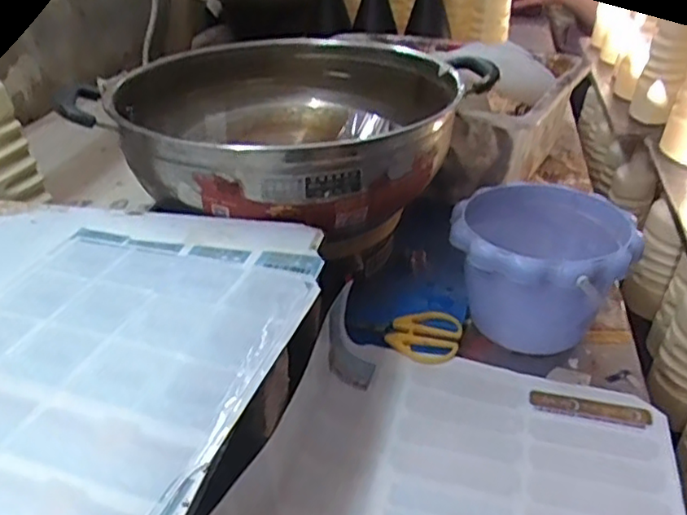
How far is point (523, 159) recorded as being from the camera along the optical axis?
0.787 meters

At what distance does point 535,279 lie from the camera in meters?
0.503

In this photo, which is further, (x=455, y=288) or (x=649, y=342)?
(x=649, y=342)

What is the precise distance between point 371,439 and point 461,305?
182 millimetres

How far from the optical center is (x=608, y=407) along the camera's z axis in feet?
1.709

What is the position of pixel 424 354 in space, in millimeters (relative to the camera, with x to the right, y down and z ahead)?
(71, 86, 567)

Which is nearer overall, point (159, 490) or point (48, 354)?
point (159, 490)

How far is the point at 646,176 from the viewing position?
1.143 m

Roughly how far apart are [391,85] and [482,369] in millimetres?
334

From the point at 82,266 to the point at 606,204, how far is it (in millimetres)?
444

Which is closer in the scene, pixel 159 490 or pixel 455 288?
pixel 159 490

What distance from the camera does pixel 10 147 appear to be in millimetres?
601

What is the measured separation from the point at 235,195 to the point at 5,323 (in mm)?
183

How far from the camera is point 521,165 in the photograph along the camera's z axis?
78.8 centimetres

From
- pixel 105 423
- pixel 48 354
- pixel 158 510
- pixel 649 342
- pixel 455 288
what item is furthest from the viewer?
pixel 649 342

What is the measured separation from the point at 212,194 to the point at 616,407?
36.6cm

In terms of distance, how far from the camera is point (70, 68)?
3.932ft

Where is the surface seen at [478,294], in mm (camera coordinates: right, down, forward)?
(120, 33, 575)

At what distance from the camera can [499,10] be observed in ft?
3.606

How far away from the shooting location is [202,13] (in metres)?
1.653

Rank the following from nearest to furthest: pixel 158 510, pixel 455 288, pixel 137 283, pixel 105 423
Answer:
pixel 158 510 → pixel 105 423 → pixel 137 283 → pixel 455 288

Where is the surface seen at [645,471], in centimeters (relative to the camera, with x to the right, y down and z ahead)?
(21.9, 15.5, 46.5)

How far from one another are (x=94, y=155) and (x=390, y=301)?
44.5 cm
